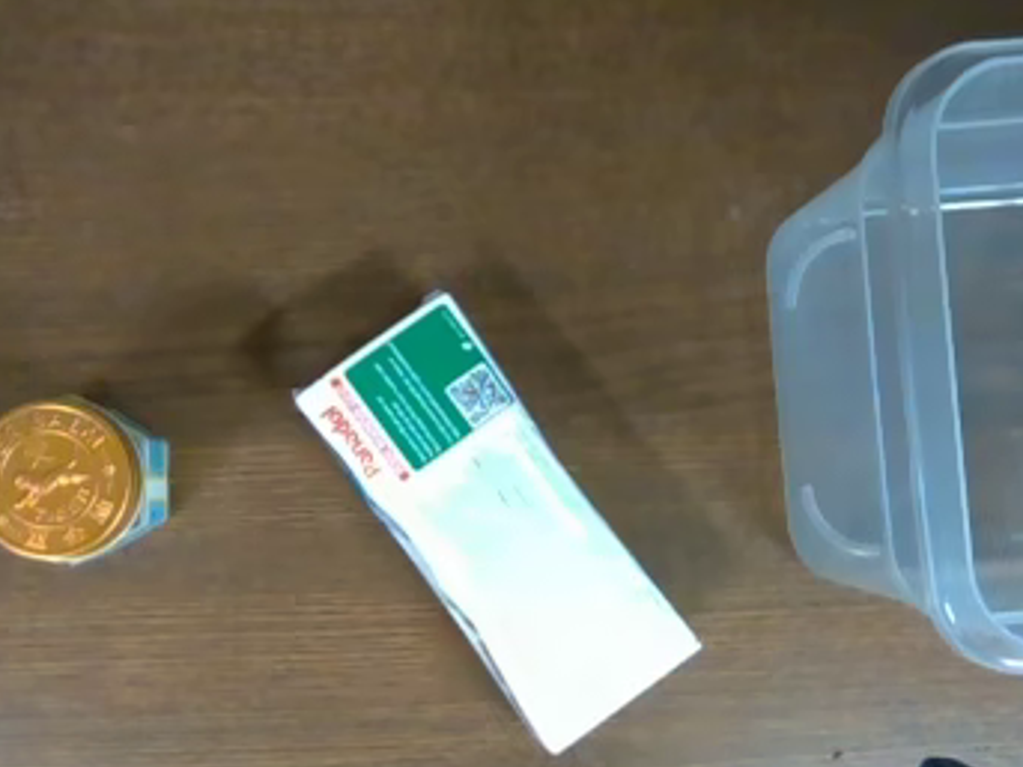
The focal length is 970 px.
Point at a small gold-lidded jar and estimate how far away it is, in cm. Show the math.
Position in the image: (58, 481)
Edge pixels: (70, 398), (70, 562)
Span in pixels = 562 - 398 = 164 px
True span ≈ 4.0 cm
Distance = focal length · true span / span in pixels = 970 · 4.0 / 164 = 23.7 cm
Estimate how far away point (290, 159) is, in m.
0.291
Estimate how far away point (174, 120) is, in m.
0.289
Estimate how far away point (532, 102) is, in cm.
29.7
